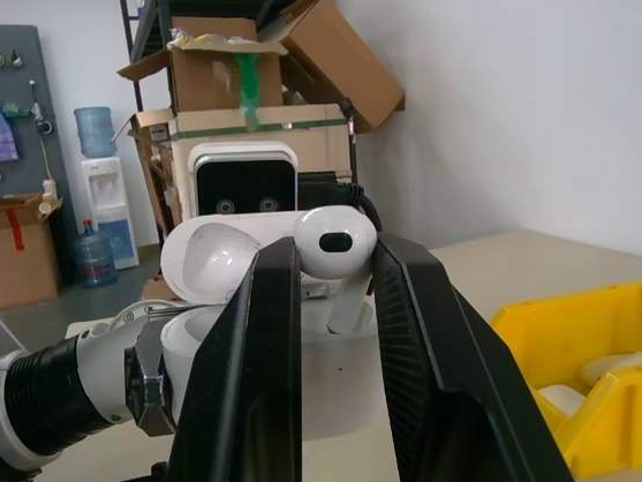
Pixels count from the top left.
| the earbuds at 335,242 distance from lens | 9.5 centimeters |
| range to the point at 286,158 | 19.2 centimeters |
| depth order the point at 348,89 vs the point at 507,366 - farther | the point at 348,89 |
